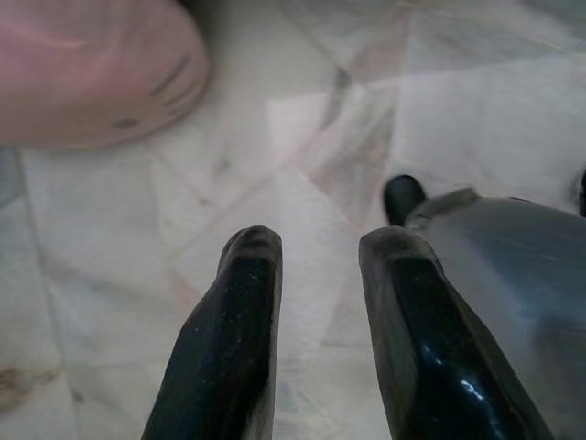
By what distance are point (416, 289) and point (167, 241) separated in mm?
662

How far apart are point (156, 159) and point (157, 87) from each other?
213mm

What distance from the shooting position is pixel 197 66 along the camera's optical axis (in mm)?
514

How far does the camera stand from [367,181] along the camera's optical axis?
61.2cm

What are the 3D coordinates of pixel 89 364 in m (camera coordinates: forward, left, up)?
(0.811, 0.454, -0.327)

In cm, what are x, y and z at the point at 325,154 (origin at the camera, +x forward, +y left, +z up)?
(61.7, -5.1, 10.4)

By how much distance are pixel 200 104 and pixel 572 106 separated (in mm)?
587

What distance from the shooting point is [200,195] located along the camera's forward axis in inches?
25.73

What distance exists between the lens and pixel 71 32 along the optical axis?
0.358 metres

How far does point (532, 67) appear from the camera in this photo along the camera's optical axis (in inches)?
21.81

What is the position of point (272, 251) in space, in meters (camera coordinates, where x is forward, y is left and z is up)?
(0.081, 0.005, -0.008)

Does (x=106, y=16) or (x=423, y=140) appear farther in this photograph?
(x=423, y=140)

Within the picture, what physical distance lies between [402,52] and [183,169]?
1.352ft

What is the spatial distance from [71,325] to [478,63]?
3.078 ft

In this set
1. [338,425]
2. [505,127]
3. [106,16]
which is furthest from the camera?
[338,425]

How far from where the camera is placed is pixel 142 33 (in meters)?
0.399

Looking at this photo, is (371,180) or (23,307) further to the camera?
(23,307)

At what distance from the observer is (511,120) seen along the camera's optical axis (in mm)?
567

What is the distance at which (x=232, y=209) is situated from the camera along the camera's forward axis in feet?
2.121

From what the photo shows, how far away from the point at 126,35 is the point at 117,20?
0.018 metres

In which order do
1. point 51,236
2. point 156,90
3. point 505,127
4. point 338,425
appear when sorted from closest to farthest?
point 156,90 < point 505,127 < point 338,425 < point 51,236

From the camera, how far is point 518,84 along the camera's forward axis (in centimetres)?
55.9

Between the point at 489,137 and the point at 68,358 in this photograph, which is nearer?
the point at 489,137
